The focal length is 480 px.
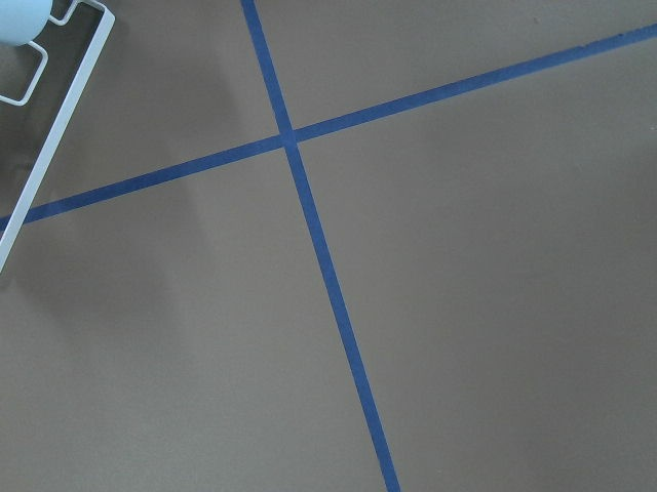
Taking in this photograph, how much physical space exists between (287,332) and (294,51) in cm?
21.2

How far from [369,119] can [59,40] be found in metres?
0.236

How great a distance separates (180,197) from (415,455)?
26.5 cm

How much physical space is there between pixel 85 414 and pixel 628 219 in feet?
1.439

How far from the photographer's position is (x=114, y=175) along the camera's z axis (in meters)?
0.359

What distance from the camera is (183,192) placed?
1.180 ft

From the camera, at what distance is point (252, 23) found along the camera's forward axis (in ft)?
1.177

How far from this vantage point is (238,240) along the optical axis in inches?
14.19

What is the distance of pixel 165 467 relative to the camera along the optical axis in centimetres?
36.2

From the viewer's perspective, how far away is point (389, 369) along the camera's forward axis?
1.190 ft

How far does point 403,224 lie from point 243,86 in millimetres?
160

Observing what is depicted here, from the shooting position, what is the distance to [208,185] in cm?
36.0

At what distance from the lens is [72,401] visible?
14.18 inches

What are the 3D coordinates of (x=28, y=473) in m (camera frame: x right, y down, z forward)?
(-0.229, 0.171, 0.360)

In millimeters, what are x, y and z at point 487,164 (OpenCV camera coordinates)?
(120, -64, 362)

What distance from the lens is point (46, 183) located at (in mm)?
358

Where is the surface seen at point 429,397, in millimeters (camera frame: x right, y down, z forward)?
(77, 113, 363)
